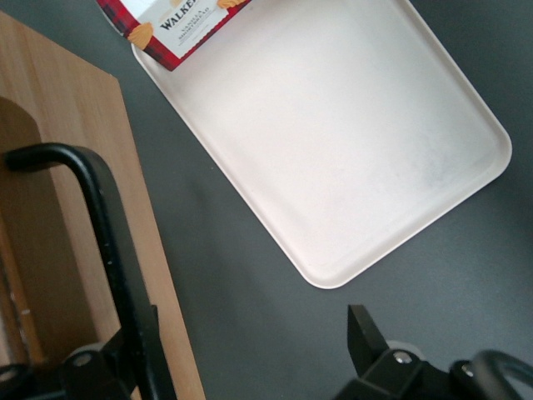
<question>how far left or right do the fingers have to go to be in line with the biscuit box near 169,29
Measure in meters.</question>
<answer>left: 0.089 m</answer>
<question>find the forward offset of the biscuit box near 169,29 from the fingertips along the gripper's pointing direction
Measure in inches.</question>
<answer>7.0 in</answer>
